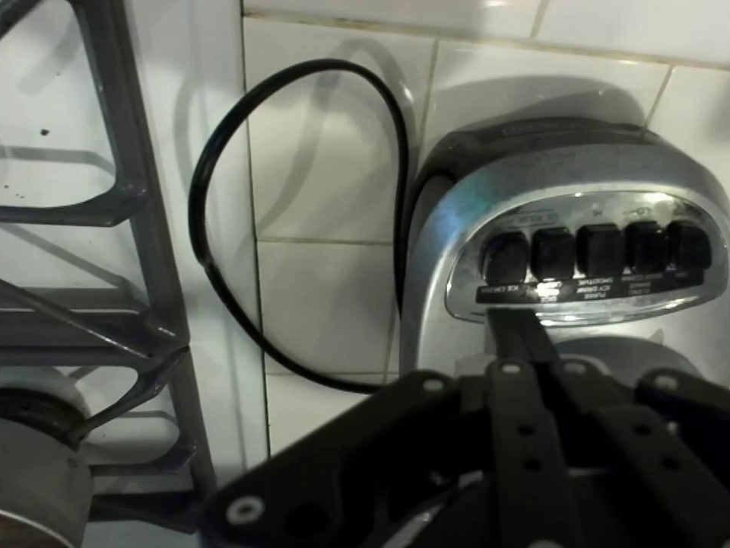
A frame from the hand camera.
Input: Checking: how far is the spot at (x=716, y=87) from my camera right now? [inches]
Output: Approximately 10.0 inches.
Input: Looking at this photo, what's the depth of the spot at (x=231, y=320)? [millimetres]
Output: Approximately 357 millimetres.
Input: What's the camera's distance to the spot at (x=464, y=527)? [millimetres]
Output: Approximately 83 millimetres.
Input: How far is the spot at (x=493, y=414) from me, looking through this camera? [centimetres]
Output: Approximately 10.1 centimetres.
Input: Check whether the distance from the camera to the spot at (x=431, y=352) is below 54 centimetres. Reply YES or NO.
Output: YES.
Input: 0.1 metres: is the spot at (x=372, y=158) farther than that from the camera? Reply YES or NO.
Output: YES.
